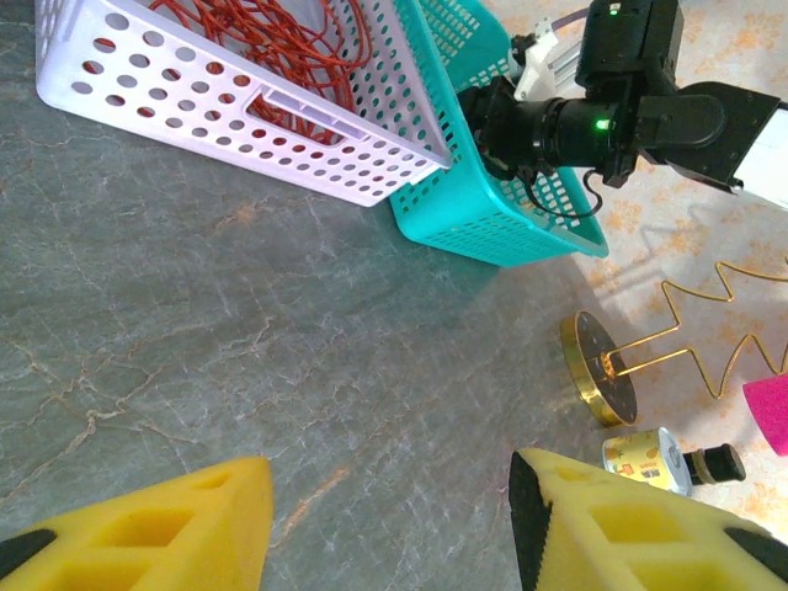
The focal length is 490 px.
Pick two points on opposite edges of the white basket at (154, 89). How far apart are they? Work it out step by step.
True span: about 25.3 cm
Edges: (47, 102), (430, 102)
Span in pixels = 430 - 47 = 383 px
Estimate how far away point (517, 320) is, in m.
0.53
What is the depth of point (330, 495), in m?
0.26
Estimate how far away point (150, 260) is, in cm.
24.4
